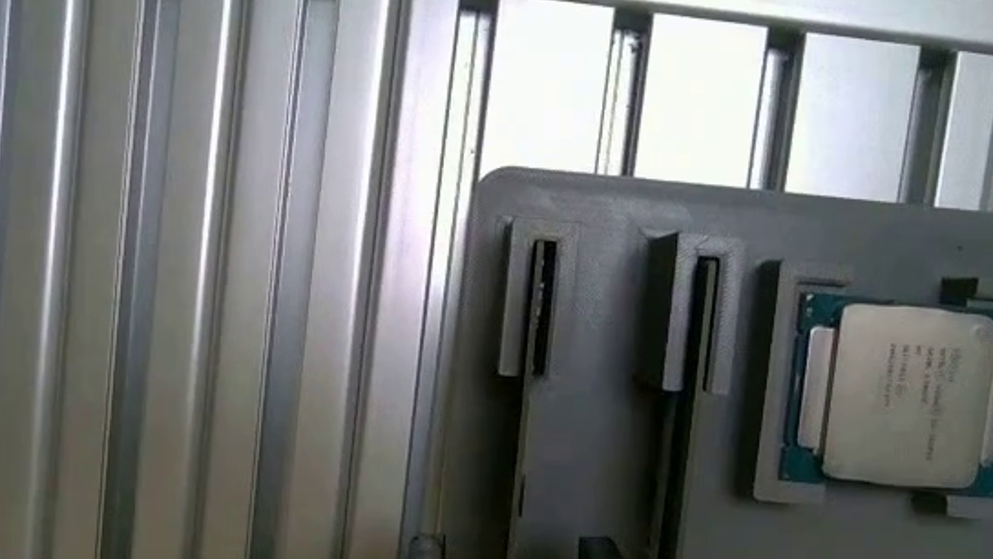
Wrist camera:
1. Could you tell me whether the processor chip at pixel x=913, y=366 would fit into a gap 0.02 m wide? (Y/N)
N
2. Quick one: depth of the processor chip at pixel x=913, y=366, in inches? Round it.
7 in or so.
